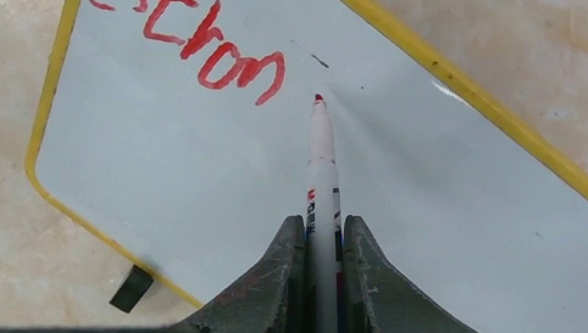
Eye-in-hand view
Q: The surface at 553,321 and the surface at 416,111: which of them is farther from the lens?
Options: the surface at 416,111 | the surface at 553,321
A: the surface at 553,321
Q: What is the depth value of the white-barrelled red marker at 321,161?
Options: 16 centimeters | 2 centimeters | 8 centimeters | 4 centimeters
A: 16 centimeters
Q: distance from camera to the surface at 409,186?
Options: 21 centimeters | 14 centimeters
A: 21 centimeters
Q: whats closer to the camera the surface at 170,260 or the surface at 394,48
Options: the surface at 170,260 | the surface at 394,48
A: the surface at 394,48
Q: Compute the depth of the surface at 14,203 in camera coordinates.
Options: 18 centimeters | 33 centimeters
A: 33 centimeters
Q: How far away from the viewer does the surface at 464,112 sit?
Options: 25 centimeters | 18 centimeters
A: 18 centimeters
